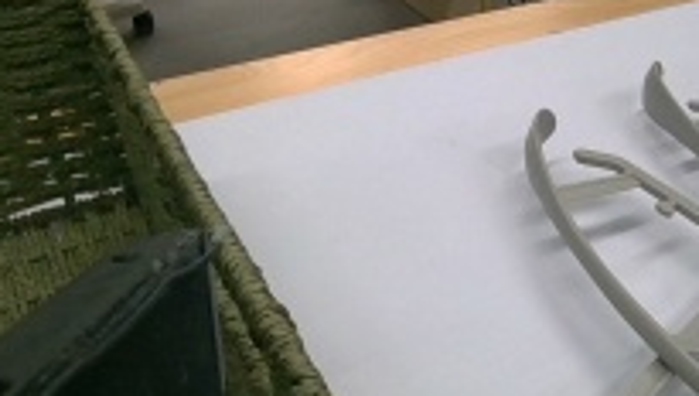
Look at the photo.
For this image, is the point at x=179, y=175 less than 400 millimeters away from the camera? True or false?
True
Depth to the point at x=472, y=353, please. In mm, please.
Around 313 millimeters
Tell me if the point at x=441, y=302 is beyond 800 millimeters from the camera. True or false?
False
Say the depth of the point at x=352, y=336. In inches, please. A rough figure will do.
Around 13 inches
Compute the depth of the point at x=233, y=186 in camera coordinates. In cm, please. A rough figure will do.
Around 42 centimeters
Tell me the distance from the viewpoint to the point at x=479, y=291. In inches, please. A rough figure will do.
Around 13 inches
